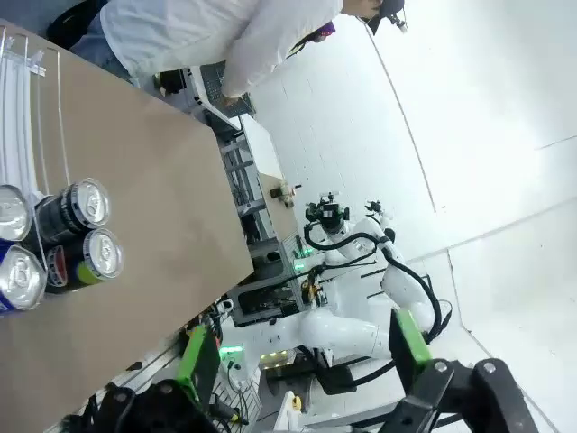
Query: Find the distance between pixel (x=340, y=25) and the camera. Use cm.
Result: It's about 420.3 cm away.
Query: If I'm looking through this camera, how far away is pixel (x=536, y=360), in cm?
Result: 251.4 cm or so.
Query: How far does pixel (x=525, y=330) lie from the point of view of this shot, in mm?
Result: Somewhere near 3228 mm.
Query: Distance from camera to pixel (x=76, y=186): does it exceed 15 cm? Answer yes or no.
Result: Yes.
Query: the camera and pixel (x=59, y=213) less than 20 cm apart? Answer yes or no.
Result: No.
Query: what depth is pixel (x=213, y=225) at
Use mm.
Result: The camera is 996 mm from pixel (x=213, y=225).
